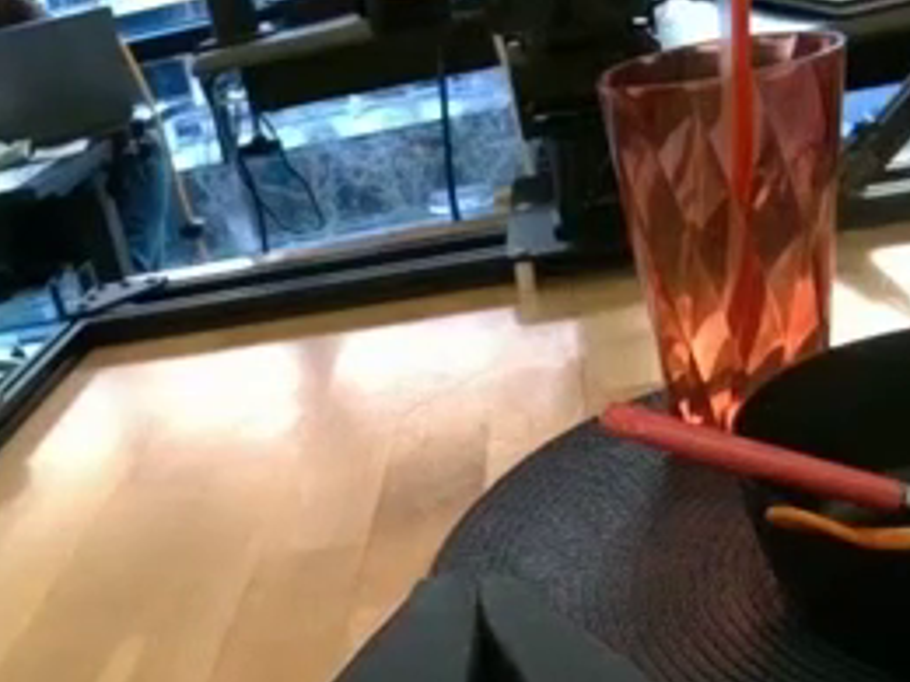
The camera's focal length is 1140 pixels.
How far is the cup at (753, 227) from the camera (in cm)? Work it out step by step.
Real span ~ 7.6 cm
Edges: (636, 252), (835, 211)
Span in the image = sqrt((835 - 636)**2 + (252 - 211)**2) = 203 px
Depth = focal length * real span / span in the image = 1140 * 7.6 / 203 = 42.7 cm
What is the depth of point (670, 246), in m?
0.44
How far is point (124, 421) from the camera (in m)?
0.67
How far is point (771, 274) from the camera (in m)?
0.43
